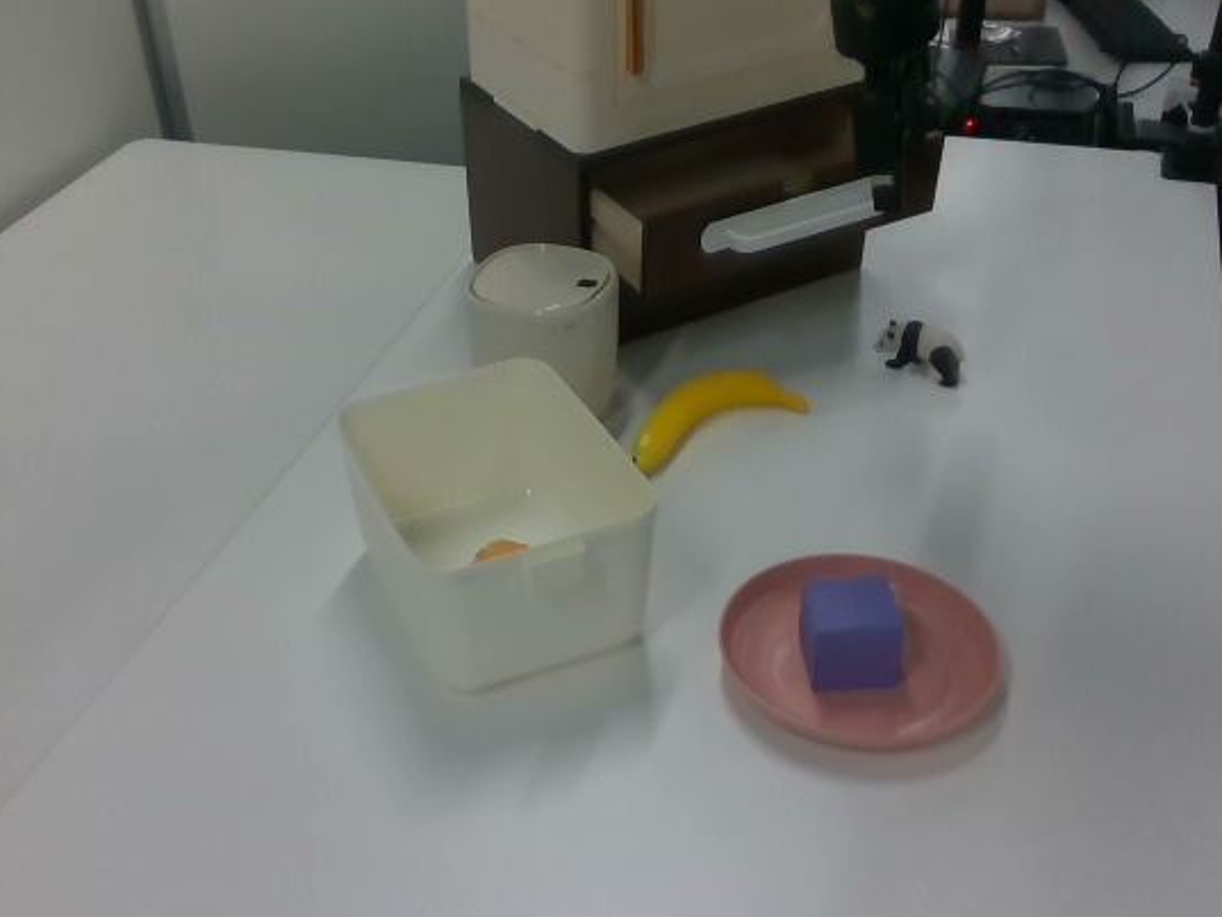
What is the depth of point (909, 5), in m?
0.966
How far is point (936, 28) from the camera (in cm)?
99.1
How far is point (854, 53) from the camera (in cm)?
100.0
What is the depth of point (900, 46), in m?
0.983
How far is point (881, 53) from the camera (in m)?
0.988
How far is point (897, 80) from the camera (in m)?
1.006
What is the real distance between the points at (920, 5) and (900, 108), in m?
0.077
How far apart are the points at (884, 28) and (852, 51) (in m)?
0.030
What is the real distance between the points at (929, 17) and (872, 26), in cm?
4.2
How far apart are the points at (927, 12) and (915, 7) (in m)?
0.012
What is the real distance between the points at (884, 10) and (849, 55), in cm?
4.5
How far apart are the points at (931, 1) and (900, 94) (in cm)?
6.8
